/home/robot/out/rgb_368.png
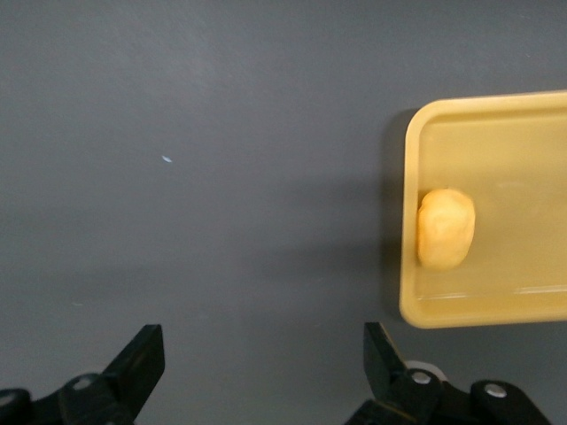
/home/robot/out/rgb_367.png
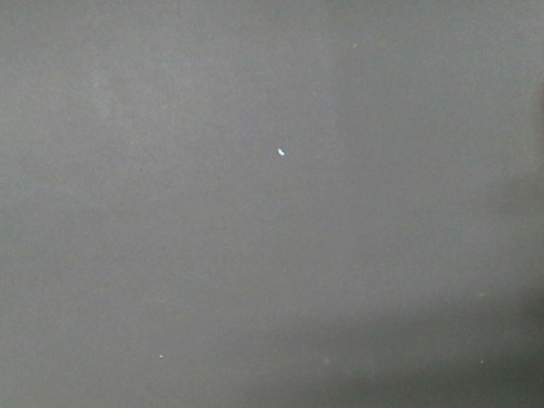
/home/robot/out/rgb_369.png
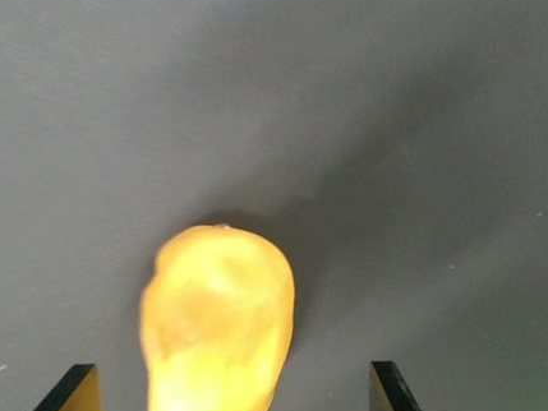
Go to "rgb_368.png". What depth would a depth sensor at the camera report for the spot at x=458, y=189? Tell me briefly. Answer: Estimated at 39.7 centimeters.
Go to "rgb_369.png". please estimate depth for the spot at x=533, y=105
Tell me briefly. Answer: It's roughly 21.0 centimeters from the lens.
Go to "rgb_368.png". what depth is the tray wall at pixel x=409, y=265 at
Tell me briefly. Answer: Estimated at 39.4 centimeters.
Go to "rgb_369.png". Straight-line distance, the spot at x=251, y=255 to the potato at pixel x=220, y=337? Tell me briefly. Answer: Around 3.2 centimeters, point to point.
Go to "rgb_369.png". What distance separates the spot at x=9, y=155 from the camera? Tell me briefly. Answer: The depth is 18.5 centimeters.
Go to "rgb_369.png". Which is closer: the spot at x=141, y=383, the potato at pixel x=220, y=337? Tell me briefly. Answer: The closer one is the potato at pixel x=220, y=337.
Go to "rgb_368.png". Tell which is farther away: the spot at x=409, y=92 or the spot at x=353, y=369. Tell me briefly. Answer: My answer is the spot at x=353, y=369.
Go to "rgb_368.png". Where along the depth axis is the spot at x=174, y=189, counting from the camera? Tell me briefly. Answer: 39.4 centimeters from the camera.
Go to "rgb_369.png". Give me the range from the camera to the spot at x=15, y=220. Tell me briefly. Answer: About 19.4 centimeters.
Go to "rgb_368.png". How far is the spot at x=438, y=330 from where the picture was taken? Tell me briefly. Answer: About 45.2 centimeters.
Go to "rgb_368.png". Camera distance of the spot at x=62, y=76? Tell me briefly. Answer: I'd estimate 35.8 centimeters.
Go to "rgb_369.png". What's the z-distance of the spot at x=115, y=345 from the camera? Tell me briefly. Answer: Somewhere near 22.1 centimeters.
